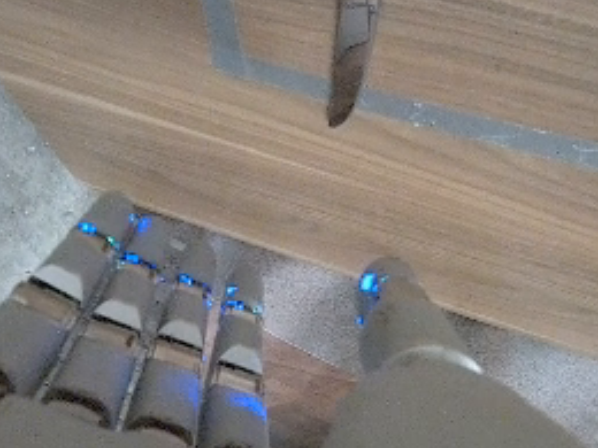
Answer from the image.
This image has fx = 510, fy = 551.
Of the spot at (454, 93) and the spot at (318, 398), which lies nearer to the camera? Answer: spot at (454, 93)
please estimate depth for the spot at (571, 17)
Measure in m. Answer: 0.230
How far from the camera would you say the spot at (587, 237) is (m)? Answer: 0.345
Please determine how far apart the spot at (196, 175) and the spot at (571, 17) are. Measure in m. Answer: 0.307
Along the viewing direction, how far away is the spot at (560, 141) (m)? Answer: 0.286
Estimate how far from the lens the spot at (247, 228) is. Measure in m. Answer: 0.515
